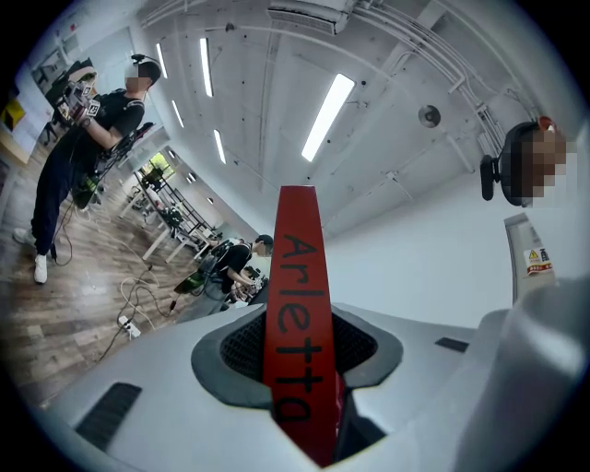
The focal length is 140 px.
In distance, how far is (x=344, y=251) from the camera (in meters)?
2.494

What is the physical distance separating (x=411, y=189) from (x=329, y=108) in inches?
54.93

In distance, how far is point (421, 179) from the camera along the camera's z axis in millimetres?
1275

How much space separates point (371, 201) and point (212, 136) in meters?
5.237

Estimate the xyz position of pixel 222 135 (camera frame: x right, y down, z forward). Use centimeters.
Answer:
(-241.4, -328.2, 370.3)

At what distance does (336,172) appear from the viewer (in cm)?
237.4

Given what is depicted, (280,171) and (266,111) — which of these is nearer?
(266,111)

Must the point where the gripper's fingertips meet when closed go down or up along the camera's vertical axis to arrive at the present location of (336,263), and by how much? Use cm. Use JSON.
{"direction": "down", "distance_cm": 44.0}

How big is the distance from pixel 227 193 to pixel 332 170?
4280 millimetres

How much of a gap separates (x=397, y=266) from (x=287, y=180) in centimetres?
320.3

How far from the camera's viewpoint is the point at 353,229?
2812mm

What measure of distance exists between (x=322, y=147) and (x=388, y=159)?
3.714ft

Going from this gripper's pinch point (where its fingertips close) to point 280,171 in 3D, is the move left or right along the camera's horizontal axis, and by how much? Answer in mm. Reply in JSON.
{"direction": "left", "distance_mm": 412}

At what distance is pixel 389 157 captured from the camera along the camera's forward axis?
1.556 metres

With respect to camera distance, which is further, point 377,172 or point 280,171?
point 280,171

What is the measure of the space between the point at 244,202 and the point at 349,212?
4.075 m

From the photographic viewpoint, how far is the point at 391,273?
1.182 meters

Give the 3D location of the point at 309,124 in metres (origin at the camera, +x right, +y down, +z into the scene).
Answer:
(0.222, -1.875, 1.992)

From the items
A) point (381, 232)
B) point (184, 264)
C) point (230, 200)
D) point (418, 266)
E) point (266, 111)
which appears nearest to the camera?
point (418, 266)

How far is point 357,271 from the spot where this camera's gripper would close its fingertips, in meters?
1.850

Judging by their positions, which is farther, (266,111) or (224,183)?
(224,183)

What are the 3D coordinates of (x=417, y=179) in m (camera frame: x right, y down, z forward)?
(1.476, -0.688, 1.319)

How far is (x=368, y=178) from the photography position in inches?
80.06

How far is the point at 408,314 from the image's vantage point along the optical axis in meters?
0.742

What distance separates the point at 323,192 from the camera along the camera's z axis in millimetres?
2962

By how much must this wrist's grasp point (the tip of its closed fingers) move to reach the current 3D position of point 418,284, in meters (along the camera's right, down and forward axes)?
(0.926, 0.322, 0.727)

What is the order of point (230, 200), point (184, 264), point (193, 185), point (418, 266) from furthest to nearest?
1. point (193, 185)
2. point (230, 200)
3. point (184, 264)
4. point (418, 266)
